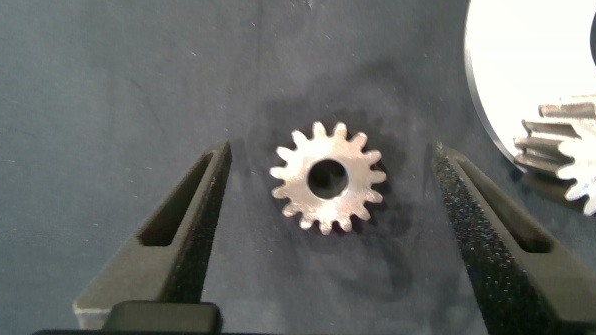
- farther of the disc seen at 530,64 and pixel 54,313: Pixel 54,313
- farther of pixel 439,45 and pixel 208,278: Pixel 208,278
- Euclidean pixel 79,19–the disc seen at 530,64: 18.5 centimetres
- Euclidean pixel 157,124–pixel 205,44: 4.1 centimetres
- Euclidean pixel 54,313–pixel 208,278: 8.3 centimetres
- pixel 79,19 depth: 13.8 centimetres
